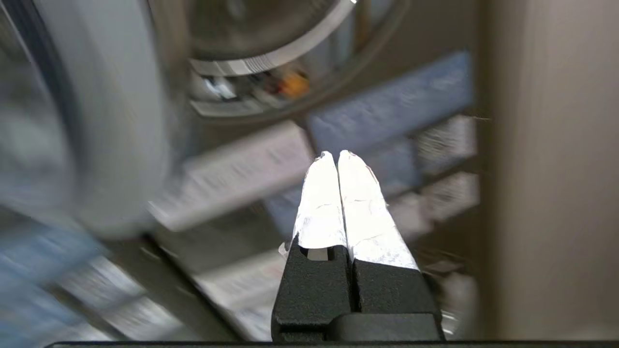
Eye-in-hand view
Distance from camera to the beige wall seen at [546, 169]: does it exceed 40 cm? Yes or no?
Yes.
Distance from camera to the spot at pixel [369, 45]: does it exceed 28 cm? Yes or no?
Yes.
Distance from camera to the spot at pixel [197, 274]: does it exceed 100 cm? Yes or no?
No.
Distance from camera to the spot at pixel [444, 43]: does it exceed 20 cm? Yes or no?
Yes.
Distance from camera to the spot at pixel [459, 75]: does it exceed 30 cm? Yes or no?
Yes.
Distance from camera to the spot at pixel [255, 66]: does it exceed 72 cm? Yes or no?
No.
